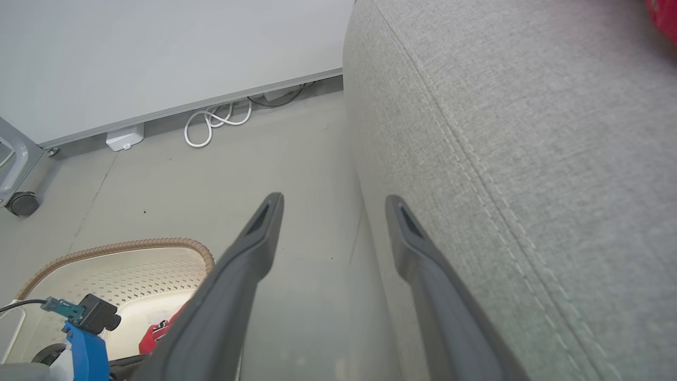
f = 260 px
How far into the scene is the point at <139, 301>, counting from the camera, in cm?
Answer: approx. 43.2 cm
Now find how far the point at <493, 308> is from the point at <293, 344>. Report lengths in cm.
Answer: approx. 36.3 cm
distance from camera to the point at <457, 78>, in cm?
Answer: approx. 15.5 cm
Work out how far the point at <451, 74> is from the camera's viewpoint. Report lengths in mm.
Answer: approx. 159 mm
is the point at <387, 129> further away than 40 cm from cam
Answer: no
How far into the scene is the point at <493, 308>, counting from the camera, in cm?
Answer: approx. 10.4 cm
